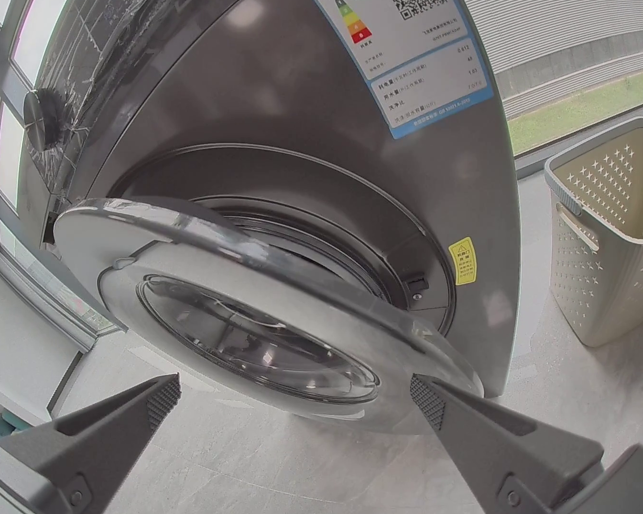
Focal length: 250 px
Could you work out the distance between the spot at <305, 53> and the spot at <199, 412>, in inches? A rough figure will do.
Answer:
46 in
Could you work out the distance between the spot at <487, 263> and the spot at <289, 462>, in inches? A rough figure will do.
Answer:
28 in
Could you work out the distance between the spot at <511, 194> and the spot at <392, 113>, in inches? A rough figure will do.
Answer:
4 in
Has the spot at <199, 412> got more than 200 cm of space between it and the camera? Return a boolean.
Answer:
false
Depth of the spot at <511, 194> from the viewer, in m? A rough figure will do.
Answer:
0.15 m
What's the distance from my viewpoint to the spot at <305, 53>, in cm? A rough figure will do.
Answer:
11 cm
